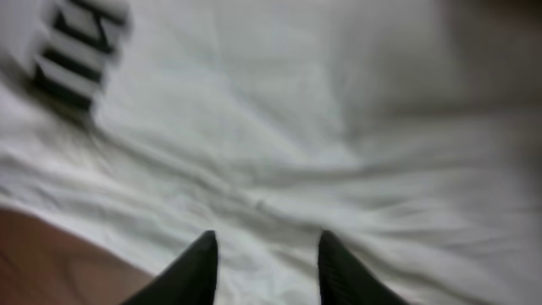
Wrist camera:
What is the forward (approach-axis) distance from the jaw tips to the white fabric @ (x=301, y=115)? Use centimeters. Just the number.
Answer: 14.9
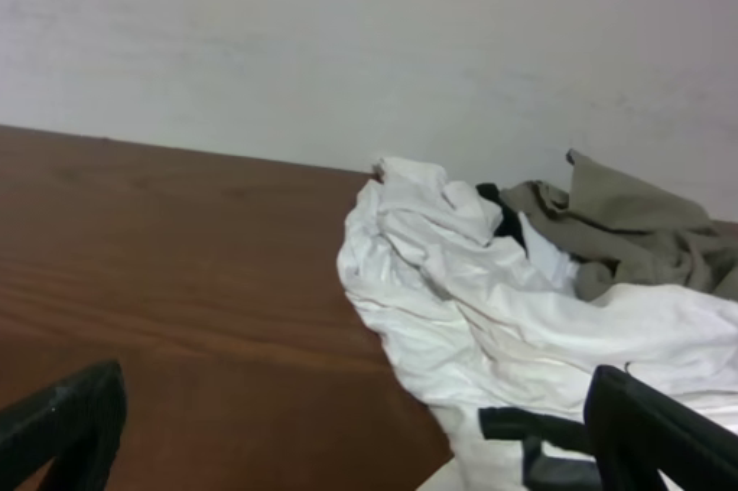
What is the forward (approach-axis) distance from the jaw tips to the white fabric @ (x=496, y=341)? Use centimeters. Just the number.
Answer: 18.8
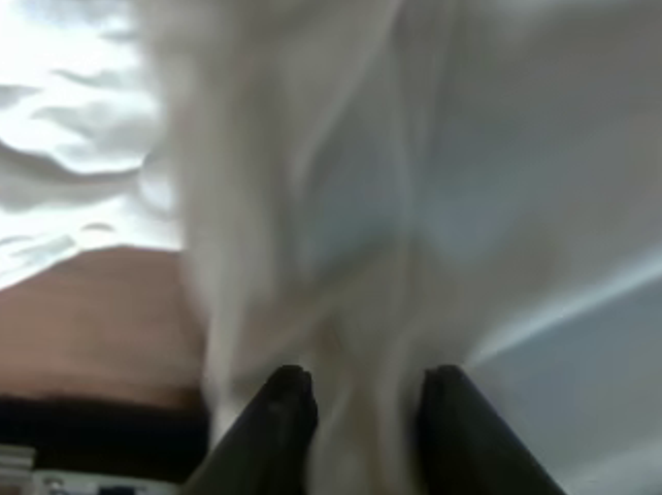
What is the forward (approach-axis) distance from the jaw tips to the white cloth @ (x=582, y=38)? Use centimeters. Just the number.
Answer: 7.5
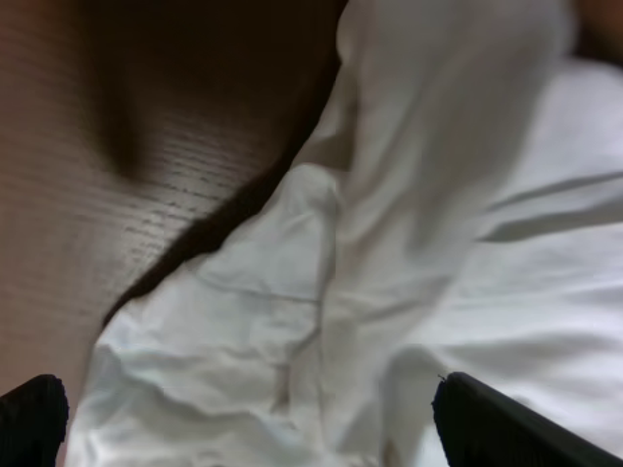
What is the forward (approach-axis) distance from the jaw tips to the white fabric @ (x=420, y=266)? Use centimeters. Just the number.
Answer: 2.9
